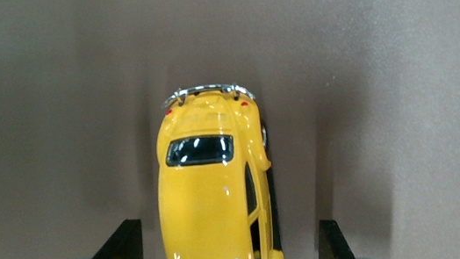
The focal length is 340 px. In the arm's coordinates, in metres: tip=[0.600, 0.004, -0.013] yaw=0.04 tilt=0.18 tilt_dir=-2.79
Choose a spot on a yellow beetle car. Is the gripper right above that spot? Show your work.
Yellow beetle car: pixel (219, 219)
Where the gripper would land: (230, 229)
Offset right in the picture ~ 0.006 m, after correcting for the viewing angle (in raw pixels, the point is left of the landing spot)
Offset up in the picture ~ 0.026 m
Picture right, in the arm's axes = (cos(yaw), sin(yaw)) = (cos(0.04), sin(0.04)) = (0.999, 0.040)
Picture up, in the arm's axes = (-sin(yaw), cos(yaw)) = (-0.040, 0.999)
Move = offset right * picture right + offset up * picture up = 0.006 * (0.999, 0.040) + 0.026 * (-0.040, 0.999) = (0.005, 0.026) m
Goal = tip + move = (0.600, 0.004) + (0.005, 0.026) = (0.605, 0.030) m
Length of the move = sqrt(0.005**2 + 0.026**2) = 0.026 m
Lined up (within 0.02 m)? 0.026 >= 0.02, so no
